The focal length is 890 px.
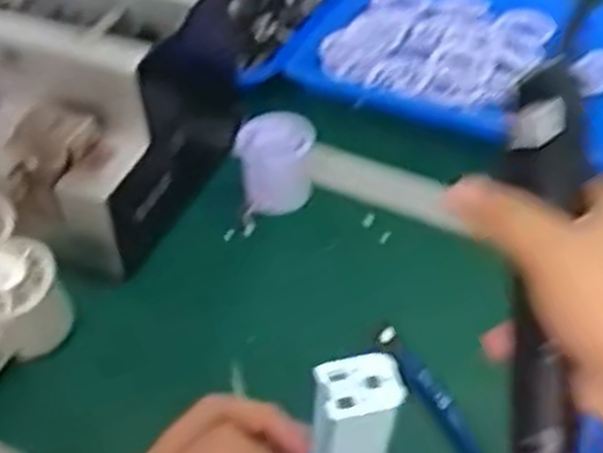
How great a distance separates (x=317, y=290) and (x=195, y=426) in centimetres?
22.7

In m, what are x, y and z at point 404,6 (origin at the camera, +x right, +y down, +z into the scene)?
(0.106, -0.225, 0.897)

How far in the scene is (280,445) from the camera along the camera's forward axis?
1.460ft

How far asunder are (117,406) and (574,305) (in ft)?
1.221

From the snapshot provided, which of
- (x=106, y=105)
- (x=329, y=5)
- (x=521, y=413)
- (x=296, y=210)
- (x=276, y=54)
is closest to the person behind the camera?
(x=521, y=413)

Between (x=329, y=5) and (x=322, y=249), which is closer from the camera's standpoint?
(x=322, y=249)

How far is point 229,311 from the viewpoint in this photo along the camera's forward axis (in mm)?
634

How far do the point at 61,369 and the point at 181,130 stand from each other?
0.628 ft

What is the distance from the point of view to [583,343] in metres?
0.376

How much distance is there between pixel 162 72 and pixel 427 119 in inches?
9.46

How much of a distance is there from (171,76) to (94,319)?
7.35 inches

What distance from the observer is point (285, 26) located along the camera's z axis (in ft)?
2.789

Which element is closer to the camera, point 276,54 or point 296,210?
point 296,210

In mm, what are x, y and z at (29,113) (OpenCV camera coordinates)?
(-185, -77, 612)

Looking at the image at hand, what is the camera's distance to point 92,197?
0.586m

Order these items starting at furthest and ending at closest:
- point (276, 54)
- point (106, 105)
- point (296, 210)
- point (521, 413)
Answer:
point (276, 54), point (296, 210), point (106, 105), point (521, 413)

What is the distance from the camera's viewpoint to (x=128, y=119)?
60.0 cm

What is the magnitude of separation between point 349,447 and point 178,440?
8.2 centimetres

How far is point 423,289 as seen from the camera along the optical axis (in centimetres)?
62.5

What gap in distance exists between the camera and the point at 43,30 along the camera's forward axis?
1.957 ft

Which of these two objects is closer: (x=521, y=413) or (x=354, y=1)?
(x=521, y=413)

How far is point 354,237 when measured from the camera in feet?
2.161

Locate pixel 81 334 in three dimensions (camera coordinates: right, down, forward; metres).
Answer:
(-0.151, 0.074, 0.621)
